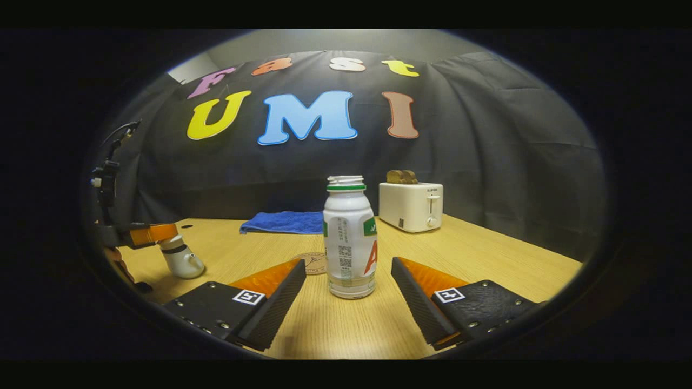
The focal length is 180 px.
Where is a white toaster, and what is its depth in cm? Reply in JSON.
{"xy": [409, 200], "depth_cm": 40.3}
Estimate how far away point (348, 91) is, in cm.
54.0
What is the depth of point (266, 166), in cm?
57.9
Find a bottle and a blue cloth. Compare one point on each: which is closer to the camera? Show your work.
Bottle: pixel (349, 234), depth ≈ 15.7 cm
Blue cloth: pixel (287, 222), depth ≈ 49.9 cm
Compare the depths: 15.7 < 49.9
Closer: bottle
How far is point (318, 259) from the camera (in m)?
0.298
